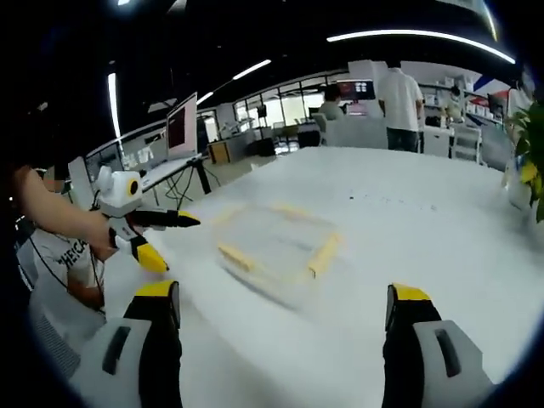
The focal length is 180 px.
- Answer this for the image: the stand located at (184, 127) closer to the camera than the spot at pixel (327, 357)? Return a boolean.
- false
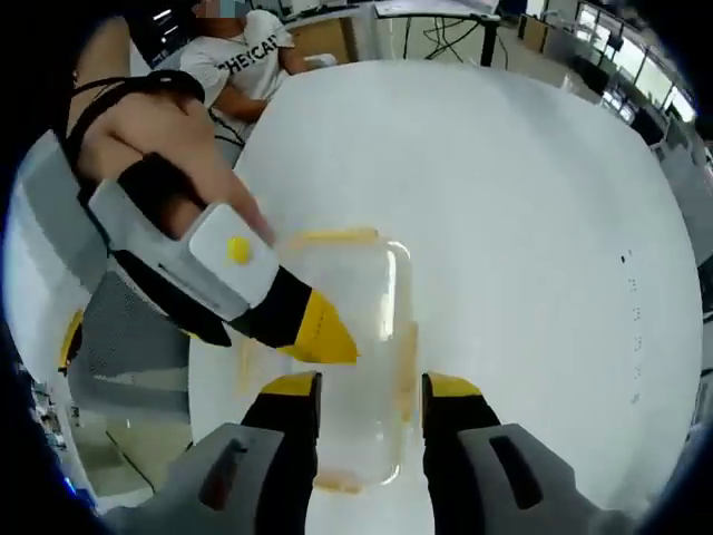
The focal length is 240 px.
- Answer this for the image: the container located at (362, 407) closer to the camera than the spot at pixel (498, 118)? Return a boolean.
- true
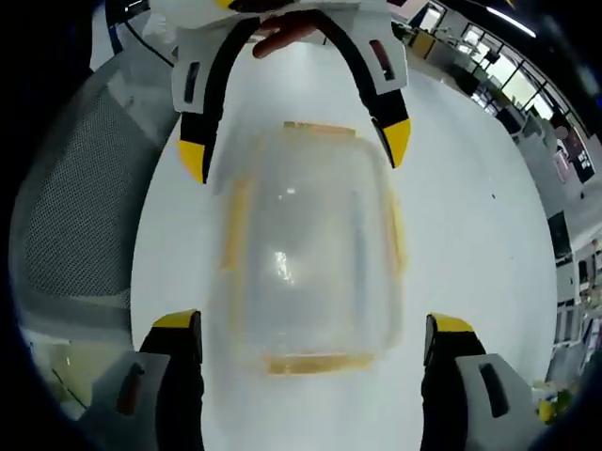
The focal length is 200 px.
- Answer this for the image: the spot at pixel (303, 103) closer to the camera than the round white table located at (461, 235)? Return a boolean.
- false
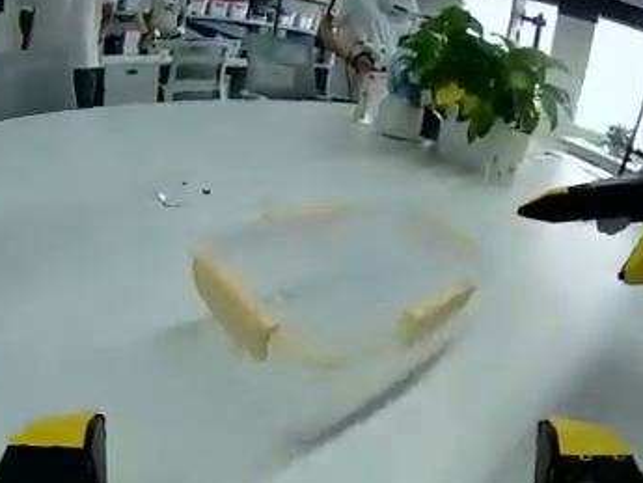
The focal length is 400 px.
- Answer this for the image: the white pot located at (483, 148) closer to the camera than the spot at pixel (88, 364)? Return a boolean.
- false
